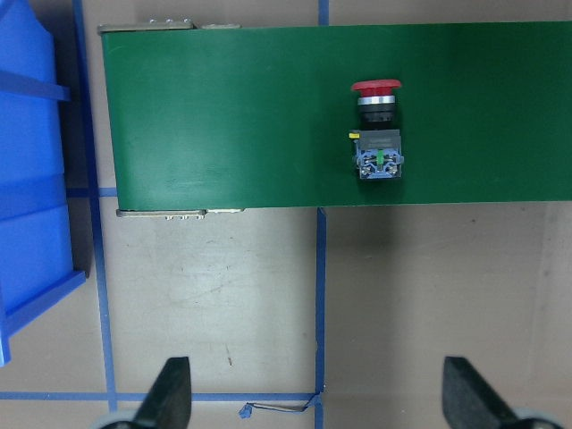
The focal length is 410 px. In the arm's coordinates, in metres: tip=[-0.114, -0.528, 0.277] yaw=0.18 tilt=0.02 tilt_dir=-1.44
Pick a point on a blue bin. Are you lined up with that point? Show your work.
Blue bin: pixel (38, 276)
Where the gripper would land: (302, 233)
Offset right in the image ≈ -0.245 m
Offset up in the image ≈ -0.023 m
Image right, in the arm's axes = (cos(yaw), sin(yaw)) = (cos(0.18), sin(0.18)) = (0.984, 0.179)
Image up, in the arm's axes = (-sin(yaw), cos(yaw)) = (-0.179, 0.984)
Move = offset right × image right + offset up × image up = -0.245 × (0.984, 0.179) + (-0.023) × (-0.179, 0.984) = (-0.237, -0.066) m
Target = tip + move = (-0.114, -0.528) + (-0.237, -0.066) = (-0.351, -0.594) m
Length of the move = √((-0.237)² + (-0.066)²) = 0.246 m
Lined up (within 0.02 m)? 0.246 ≥ 0.02, so no
